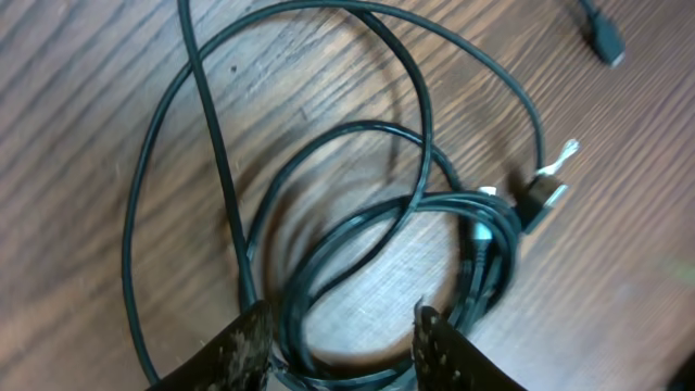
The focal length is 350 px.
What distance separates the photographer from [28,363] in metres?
0.15

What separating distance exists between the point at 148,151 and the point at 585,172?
23.9 cm

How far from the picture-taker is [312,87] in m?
0.16

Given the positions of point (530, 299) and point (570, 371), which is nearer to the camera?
point (530, 299)

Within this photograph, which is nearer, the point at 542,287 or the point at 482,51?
the point at 482,51

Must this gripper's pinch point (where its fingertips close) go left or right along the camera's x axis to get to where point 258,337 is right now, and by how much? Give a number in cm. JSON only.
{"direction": "left", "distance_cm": 2.0}

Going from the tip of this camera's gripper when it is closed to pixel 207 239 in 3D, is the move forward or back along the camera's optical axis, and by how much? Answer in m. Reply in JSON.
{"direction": "forward", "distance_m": 0.064}

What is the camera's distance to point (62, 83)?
5.22 inches

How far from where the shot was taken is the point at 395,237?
0.611 feet

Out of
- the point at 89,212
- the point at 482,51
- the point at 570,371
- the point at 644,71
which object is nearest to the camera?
the point at 89,212

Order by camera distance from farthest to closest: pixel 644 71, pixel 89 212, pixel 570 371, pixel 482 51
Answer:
pixel 570 371
pixel 644 71
pixel 482 51
pixel 89 212

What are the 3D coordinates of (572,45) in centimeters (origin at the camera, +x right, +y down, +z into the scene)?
(12.4, -8.4, 19.4)

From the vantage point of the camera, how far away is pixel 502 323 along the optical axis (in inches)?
8.66

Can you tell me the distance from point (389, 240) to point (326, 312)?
5.0 centimetres

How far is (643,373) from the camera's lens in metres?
0.27

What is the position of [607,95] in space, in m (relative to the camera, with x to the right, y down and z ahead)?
(0.154, -0.060, 0.207)

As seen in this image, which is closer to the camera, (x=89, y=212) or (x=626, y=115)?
(x=89, y=212)

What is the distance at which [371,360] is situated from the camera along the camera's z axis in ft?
0.65

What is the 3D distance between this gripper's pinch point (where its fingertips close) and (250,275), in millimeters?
84

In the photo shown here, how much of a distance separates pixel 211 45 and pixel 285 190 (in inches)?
2.69

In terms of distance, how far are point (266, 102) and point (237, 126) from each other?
16 millimetres

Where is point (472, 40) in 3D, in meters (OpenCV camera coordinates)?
(0.062, -0.078, 0.176)

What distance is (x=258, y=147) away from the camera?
6.20 inches

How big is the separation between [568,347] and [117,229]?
0.28 metres

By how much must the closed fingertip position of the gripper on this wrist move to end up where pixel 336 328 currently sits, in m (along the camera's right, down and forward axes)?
(-0.006, 0.037, 0.092)

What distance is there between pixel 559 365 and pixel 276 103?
10.04 inches

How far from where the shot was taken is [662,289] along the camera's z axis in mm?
258
